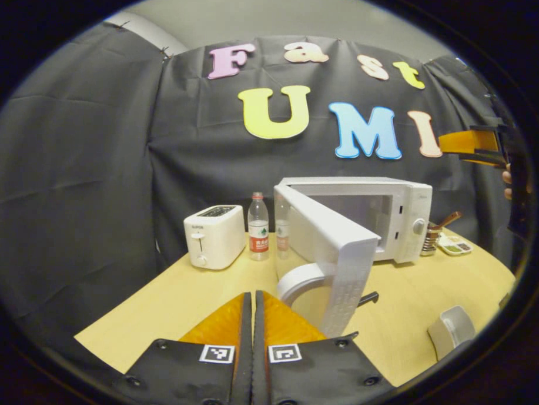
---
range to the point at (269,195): 32.9 inches
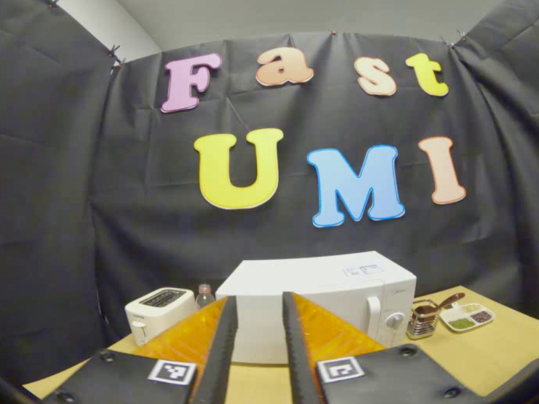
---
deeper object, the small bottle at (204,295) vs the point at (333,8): the point at (333,8)
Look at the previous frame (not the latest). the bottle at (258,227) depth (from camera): 22.9 inches
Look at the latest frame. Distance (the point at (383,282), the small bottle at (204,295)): 18.3 inches
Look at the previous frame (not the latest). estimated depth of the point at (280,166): 32.4 inches
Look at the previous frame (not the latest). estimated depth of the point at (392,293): 13.3 inches
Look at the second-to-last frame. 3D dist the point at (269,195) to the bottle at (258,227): 11.2 inches
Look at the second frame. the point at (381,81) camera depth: 37.3 inches
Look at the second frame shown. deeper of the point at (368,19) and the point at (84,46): the point at (368,19)
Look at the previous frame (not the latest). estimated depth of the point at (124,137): 24.8 inches
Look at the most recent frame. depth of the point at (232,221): 35.9 inches
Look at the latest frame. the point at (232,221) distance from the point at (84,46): 50.4 inches
